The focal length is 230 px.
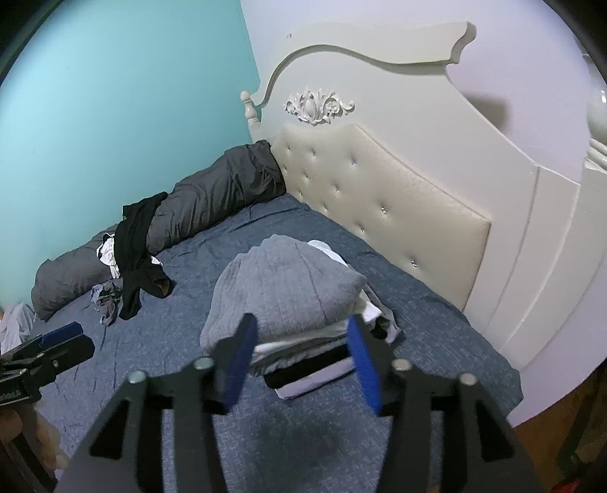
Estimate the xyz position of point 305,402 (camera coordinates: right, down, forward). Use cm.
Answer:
(0.6, 25.7, 35.6)

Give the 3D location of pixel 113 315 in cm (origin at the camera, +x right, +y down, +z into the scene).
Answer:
(-72.9, 22.2, 65.6)

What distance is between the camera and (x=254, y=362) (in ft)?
1.104

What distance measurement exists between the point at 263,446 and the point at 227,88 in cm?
145.9

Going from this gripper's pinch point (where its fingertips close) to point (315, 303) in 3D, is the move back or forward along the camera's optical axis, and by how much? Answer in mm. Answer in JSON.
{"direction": "forward", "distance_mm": 178}

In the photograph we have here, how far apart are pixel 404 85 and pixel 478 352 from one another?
1.592ft

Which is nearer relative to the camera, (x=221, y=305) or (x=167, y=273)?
(x=221, y=305)

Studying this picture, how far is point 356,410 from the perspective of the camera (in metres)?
0.316

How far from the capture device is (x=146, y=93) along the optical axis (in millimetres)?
777

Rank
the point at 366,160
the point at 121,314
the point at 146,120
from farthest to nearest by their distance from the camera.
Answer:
1. the point at 146,120
2. the point at 121,314
3. the point at 366,160

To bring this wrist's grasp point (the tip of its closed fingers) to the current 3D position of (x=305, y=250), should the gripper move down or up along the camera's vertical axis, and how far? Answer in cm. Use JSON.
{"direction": "up", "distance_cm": 4.9}

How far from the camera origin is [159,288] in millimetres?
727

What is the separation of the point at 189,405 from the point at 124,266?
3.708 ft

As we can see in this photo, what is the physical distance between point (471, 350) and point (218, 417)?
0.495 metres

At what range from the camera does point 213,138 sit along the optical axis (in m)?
1.100

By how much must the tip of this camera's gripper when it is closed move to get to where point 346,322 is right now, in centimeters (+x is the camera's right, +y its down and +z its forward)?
(6.5, 6.0, 20.4)

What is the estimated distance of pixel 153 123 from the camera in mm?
893

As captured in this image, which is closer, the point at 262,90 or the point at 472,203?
the point at 472,203

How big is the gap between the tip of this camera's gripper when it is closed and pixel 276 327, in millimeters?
185

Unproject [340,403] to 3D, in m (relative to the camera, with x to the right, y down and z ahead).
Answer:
(0.064, 0.247, 0.336)

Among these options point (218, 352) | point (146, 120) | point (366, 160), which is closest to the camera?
point (218, 352)

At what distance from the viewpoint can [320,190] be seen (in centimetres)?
74.6

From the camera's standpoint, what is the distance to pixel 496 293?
11.99 inches

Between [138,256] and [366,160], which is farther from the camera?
[138,256]

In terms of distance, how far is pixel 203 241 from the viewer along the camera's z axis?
94.5cm

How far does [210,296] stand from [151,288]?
31.3 cm

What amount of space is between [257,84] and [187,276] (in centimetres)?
108.3
